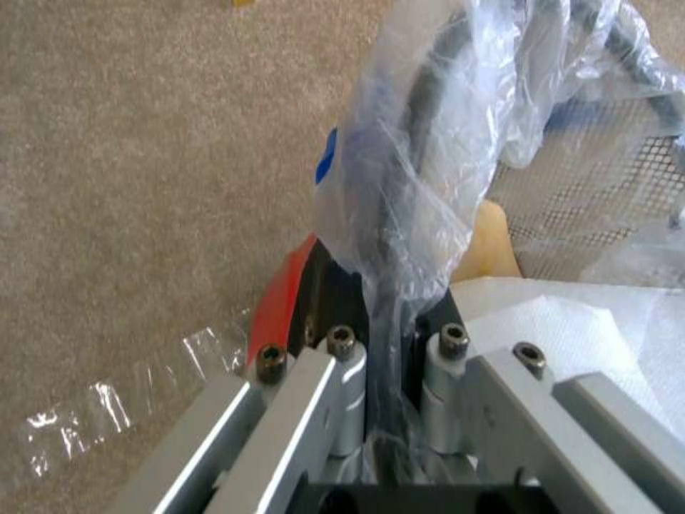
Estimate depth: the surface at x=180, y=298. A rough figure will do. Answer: 383 mm
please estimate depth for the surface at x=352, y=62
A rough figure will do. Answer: 469 mm
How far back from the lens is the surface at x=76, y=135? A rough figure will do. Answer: 375 mm
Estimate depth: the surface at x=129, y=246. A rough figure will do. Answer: 375 mm
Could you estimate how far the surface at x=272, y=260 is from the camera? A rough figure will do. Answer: 413 mm
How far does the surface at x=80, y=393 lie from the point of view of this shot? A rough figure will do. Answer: 352 mm
